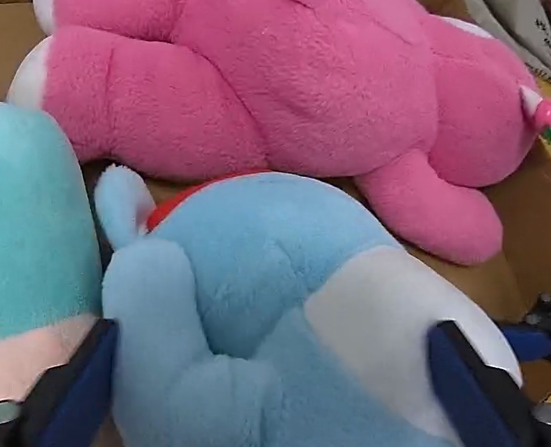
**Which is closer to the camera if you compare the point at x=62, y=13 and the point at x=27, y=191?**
The point at x=27, y=191

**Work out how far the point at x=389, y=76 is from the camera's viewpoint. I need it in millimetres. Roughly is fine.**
202 mm

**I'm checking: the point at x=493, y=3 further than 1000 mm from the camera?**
No

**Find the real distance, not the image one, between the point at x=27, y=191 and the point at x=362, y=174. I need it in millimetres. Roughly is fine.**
192 mm

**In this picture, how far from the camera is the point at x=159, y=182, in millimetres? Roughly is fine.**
223 mm

